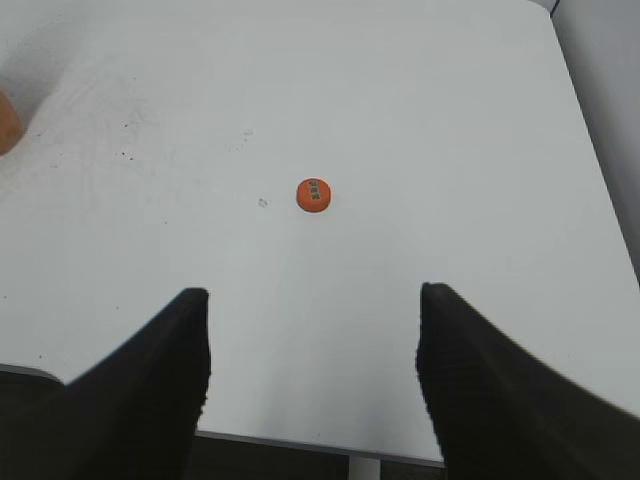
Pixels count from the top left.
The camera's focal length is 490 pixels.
Q: How far is point (490, 376) from me, looking through this camera (inches)? Digits only.
A: 3.1
Q: Depth of point (583, 127) minus depth of point (325, 362) (inches)? Digits only.
A: 6.9
Q: Point (221, 208) — depth (inches)? Digits only.
A: 16.1
Q: Roughly how far is point (221, 208) from point (490, 376) in the actual scene (inches)? Digits only.
A: 13.8
Q: please estimate depth for point (611, 175)
Report lengths in inches. Digits only.
A: 20.1
